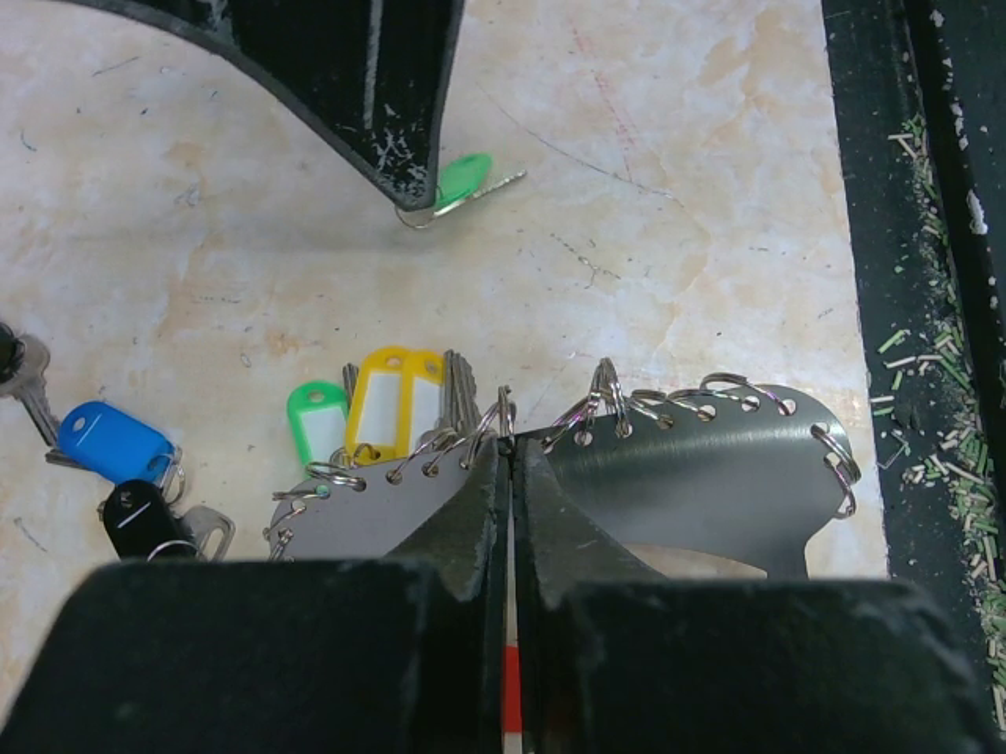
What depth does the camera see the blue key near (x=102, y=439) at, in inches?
8.7

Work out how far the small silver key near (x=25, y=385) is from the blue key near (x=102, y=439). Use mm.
48

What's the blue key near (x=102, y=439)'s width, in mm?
22

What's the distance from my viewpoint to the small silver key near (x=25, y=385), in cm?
23.7

